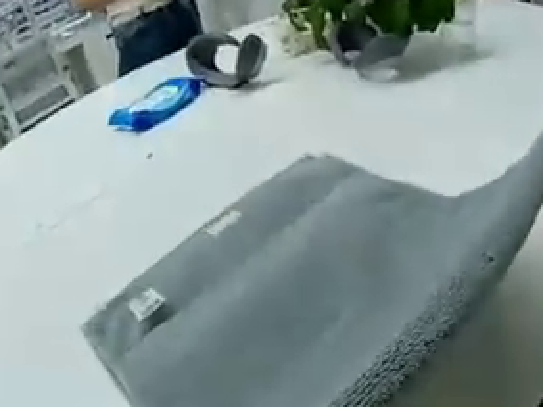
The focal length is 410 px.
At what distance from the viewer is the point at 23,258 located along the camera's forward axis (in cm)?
48.9

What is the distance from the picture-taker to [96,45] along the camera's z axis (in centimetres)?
247.4

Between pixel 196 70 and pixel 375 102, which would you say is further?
pixel 196 70

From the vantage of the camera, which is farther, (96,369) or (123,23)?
(123,23)

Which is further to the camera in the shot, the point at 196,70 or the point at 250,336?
the point at 196,70

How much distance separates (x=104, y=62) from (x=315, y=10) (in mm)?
2238

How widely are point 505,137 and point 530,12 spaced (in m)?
1.142

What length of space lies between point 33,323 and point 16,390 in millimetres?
85

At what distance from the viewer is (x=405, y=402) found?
246 millimetres

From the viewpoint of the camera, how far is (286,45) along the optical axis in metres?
0.870

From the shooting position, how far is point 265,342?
0.302m

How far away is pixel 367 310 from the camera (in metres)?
0.306

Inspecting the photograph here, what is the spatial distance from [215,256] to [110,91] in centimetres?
81.4

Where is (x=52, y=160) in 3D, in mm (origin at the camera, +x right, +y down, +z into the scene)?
(-438, -105, 735)

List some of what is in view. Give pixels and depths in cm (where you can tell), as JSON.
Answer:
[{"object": "blue packet", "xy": [152, 110], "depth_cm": 71.2}, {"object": "grey headset", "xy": [225, 56]}, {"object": "grey towel", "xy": [281, 288], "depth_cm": 33.9}]

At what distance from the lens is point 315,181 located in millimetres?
449

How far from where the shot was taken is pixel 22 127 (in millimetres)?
2320

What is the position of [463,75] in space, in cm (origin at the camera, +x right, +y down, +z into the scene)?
(34.6, -25.4, 67.7)
